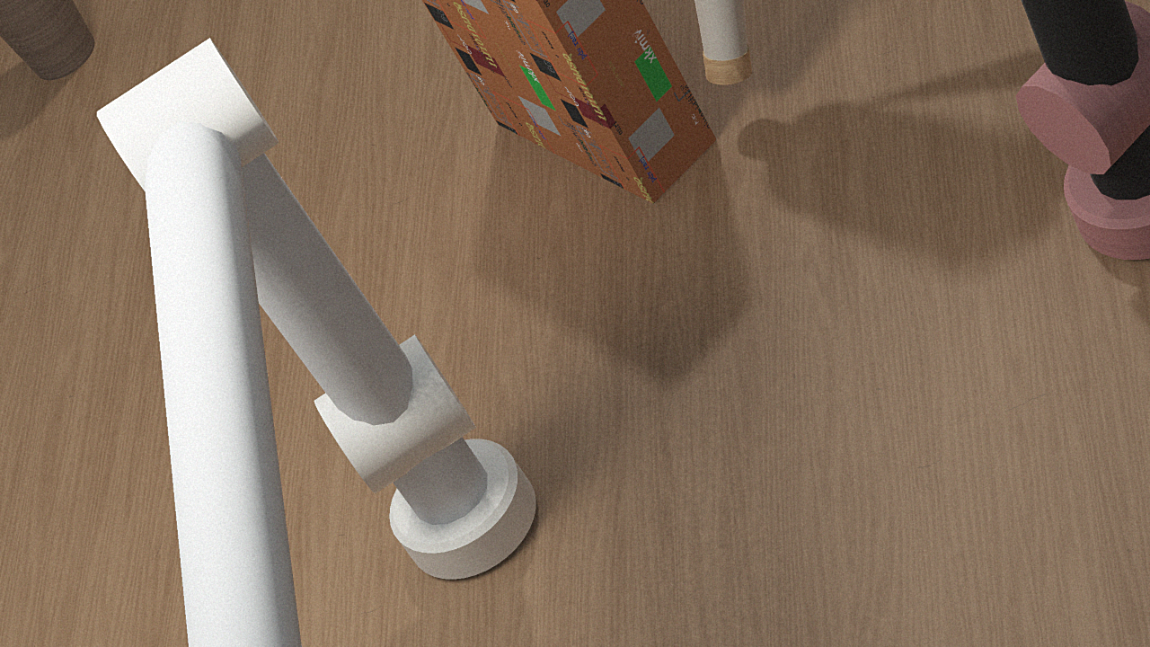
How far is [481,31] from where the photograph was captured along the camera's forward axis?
1880 mm

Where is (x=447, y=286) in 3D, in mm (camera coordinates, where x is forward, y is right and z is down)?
(1915, -84, -25)

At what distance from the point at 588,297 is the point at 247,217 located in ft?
1.394

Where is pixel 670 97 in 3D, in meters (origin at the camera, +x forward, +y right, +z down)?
(1.860, 0.061, -0.145)

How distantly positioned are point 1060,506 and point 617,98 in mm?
416

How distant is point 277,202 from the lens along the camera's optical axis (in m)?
1.536

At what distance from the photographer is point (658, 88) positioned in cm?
185.0

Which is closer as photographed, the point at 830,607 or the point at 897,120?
the point at 830,607

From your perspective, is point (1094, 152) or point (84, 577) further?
point (84, 577)

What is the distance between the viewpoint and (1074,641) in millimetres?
1529

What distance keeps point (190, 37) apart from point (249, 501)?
960mm

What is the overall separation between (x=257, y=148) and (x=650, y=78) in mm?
411

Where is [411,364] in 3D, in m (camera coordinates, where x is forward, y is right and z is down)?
(1.663, -0.093, 0.023)

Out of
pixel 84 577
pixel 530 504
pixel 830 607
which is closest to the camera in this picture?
pixel 830 607

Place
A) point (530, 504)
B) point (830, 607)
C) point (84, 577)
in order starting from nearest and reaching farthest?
point (830, 607) → point (530, 504) → point (84, 577)

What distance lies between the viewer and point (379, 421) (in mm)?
1655

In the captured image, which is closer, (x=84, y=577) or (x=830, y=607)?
(x=830, y=607)

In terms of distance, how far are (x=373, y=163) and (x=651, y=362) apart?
1.096 ft

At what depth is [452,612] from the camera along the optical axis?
172.4 centimetres

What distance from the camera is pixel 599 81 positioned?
1.816 m

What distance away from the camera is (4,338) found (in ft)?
6.800

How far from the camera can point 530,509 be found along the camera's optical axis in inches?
68.44

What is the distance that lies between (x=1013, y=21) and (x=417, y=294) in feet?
1.401
